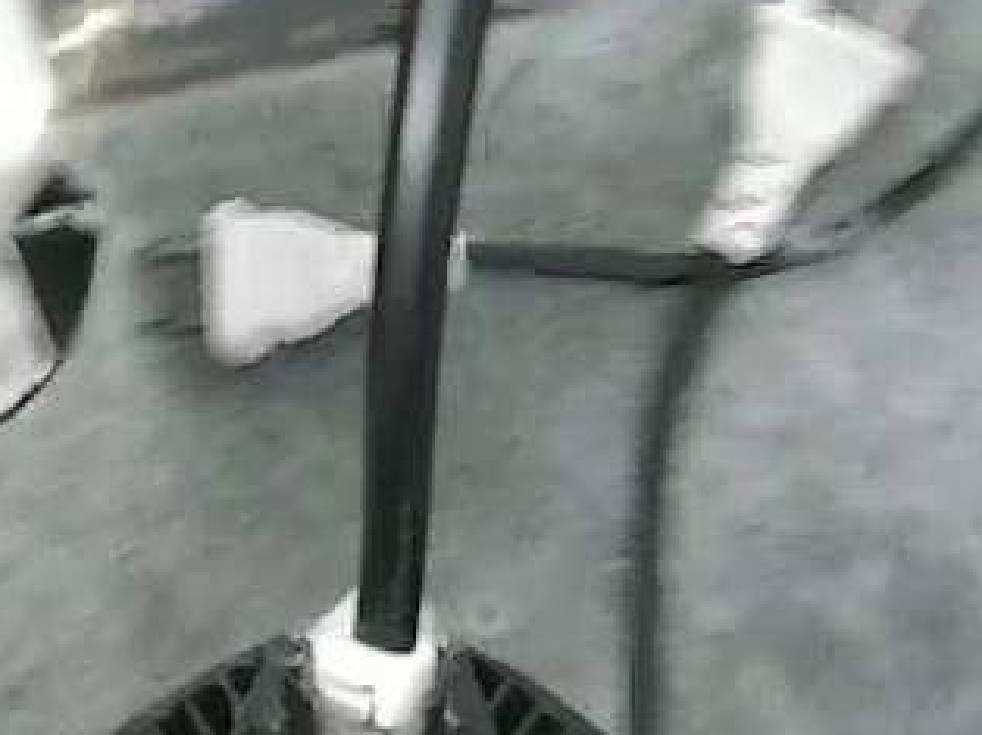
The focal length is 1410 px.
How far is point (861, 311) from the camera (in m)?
0.22
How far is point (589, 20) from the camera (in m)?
0.22
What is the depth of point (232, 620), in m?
0.22
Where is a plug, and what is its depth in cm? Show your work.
Pixel: (820, 76)
Edge pixels: (745, 57), (850, 145)
Size in pixels = √((850 - 745)² + (145 - 57)²) = 137 px
Actual size ≈ 2.2 cm
Depth = focal length · actual size / size in pixels = 1410 · 2.2 / 137 = 22.6 cm
